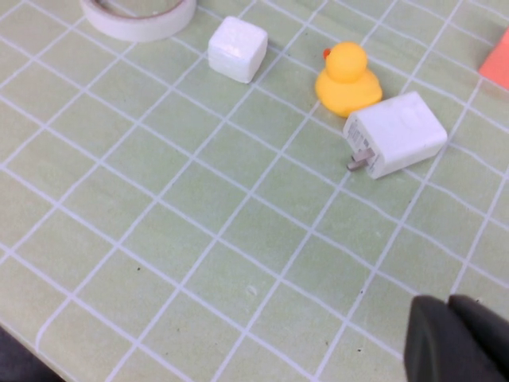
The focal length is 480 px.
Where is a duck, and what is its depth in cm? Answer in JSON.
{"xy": [347, 79], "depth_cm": 35.8}
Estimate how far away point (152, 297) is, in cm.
30.3
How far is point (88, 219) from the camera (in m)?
0.322
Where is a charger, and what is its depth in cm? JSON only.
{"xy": [396, 134], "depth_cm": 34.1}
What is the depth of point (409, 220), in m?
0.344
